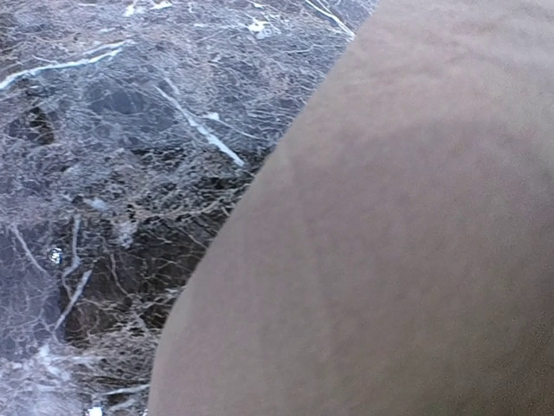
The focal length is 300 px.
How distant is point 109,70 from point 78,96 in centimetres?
3.0

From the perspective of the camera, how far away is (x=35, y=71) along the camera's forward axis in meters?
0.154

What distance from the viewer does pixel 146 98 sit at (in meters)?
0.185

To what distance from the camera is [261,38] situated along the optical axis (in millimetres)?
238

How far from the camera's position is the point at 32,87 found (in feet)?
0.497

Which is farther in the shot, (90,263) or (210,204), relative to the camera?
(210,204)

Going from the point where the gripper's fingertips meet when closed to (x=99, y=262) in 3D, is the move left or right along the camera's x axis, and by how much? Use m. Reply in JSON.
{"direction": "left", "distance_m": 0.102}

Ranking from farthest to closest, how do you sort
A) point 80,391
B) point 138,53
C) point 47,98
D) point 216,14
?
point 216,14 > point 138,53 > point 47,98 > point 80,391

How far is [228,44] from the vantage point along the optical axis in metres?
0.222

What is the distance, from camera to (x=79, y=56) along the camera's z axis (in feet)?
0.556

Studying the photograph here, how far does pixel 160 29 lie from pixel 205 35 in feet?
0.126

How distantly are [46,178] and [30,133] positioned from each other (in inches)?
1.44

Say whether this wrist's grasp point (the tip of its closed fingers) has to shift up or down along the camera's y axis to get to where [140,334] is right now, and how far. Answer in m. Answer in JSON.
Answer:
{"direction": "down", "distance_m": 0.020}

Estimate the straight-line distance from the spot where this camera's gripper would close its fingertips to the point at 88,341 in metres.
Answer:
0.120

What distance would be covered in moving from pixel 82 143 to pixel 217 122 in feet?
0.311

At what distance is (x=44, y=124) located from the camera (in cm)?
15.2

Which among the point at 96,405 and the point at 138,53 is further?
the point at 138,53

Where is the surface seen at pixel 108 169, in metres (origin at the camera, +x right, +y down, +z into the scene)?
(-0.101, -0.025, 0.166)

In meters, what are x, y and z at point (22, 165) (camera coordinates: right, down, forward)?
(-0.158, -0.028, 0.142)

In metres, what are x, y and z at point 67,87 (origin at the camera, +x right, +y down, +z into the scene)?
(-0.142, -0.086, 0.163)

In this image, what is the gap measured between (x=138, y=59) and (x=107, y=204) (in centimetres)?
11.3

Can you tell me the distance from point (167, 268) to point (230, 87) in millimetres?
139

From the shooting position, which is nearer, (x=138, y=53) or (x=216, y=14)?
(x=138, y=53)

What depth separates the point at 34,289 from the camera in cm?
13.2

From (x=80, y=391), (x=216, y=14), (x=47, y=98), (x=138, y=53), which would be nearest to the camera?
(x=80, y=391)

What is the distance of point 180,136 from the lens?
18.9 centimetres

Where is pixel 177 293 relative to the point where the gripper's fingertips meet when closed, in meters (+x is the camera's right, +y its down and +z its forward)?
(-0.058, -0.004, 0.075)
